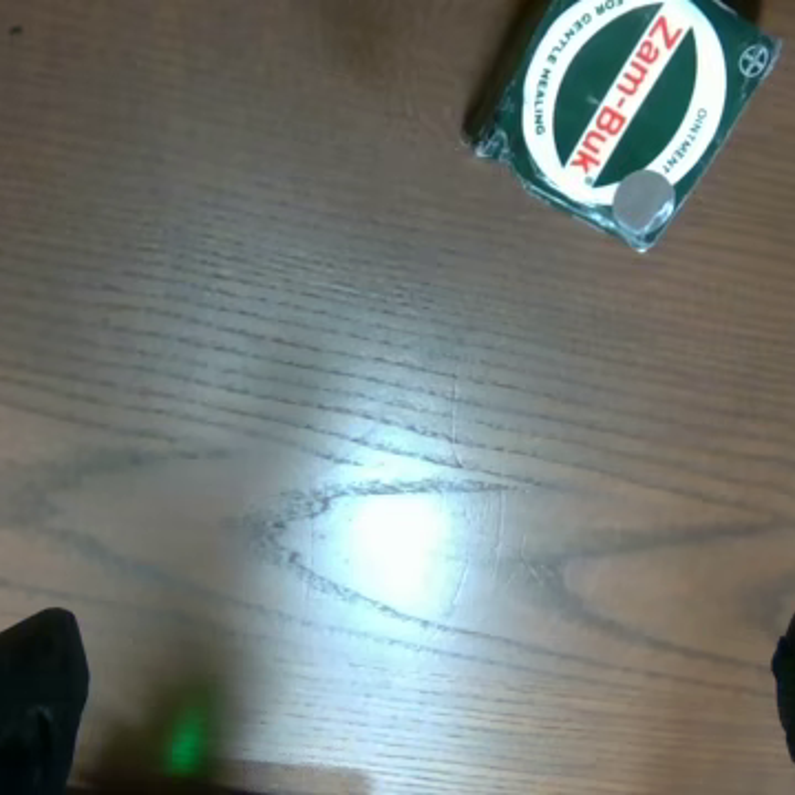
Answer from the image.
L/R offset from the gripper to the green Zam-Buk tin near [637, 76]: right 56 mm
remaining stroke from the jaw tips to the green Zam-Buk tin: 135 mm
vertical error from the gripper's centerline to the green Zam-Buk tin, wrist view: up 66 mm
